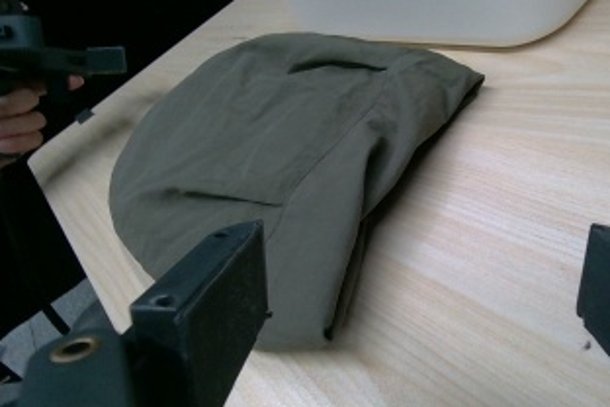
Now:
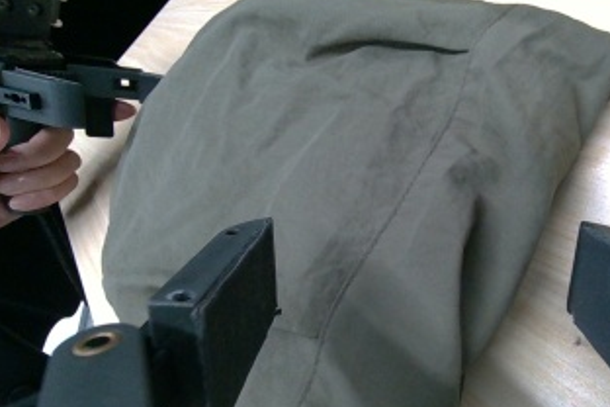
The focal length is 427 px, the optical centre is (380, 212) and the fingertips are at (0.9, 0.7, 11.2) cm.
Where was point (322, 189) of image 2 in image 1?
[291, 135]
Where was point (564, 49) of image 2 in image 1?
[439, 71]
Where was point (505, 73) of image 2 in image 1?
[404, 76]
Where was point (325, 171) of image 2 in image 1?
[294, 127]
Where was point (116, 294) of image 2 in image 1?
[125, 211]
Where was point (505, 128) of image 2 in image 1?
[402, 104]
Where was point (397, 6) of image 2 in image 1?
[349, 44]
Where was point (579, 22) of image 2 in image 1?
[450, 59]
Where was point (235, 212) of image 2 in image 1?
[229, 156]
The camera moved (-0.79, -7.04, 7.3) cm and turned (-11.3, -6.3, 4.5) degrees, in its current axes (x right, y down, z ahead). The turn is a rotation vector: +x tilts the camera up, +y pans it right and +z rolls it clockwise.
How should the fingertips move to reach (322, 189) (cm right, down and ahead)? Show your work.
Same point in image 1: (291, 135)
Lens distortion: small
Corrected for the turn = (291, 135) rotated by (11.3, 6.3, -4.5) degrees = (326, 52)
Disparity in y = 52 - 189 = -137 px
Pixels from centre = 52 - 212 = -160 px
Depth = (focal length · move down - pixels from centre · move ahead) / disparity = (427 · (-7.04) - (-160) · 7.3) / (-137) = (-3006.08 - (-1168)) / (-137) = -1838.08 / (-137) = 13.4 cm
Right of the camera = (x - centre x) · depth / focal length = (322 - 380) · 13.4 / 427 = -1.8 cm
Down from the camera = (y - centre y) · depth / focal length = (189 - 212) · 13.4 / 427 = -0.7 cm
From the fingertips = (right, down, depth) - fingertips = (-1.8, -0.7, 13.4) - (0.9, 0.7, 11.2) = (-2.7, -1.4, 2.2) cm
Between the fingers? no
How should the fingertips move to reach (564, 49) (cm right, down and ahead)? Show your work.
Same point in image 1: (439, 71)
Lens distortion: small
Corrected for the turn = (439, 71) rotated by (11.3, 6.3, -4.5) degrees = (480, -42)
Disparity in y = -42 - 49 = -91 px
Pixels from centre = -42 - 212 = -254 px
Depth = (focal length · move down - pixels from centre · move ahead) / disparity = (427 · (-7.04) - (-254) · 7.3) / (-91) = (-3006.08 - (-1854.2)) / (-91) = -1151.88 / (-91) = 12.7 cm
Right of the camera = (x - centre x) · depth / focal length = (564 - 380) · 12.7 / 427 = 5.5 cm
Down from the camera = (y - centre y) · depth / focal length = (49 - 212) · 12.7 / 427 = -4.8 cm
From the fingertips = (right, down, depth) - fingertips = (5.5, -4.8, 12.7) - (0.9, 0.7, 11.2) = (4.6, -5.5, 1.5) cm
Between the fingers? no
